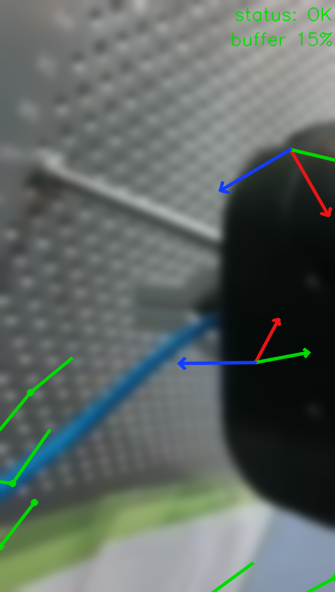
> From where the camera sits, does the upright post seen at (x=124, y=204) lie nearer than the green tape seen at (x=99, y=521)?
yes
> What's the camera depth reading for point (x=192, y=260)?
Its depth is about 39.1 cm.
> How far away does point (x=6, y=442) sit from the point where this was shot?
Roughly 31.7 cm from the viewpoint.
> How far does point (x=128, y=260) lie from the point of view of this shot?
That's 33.6 cm.
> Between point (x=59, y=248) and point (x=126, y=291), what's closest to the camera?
Closer: point (x=59, y=248)
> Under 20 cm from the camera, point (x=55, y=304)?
no
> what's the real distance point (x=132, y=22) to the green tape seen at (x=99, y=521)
Just about 33.1 cm.
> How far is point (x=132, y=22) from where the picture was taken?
Its depth is about 26.8 cm.
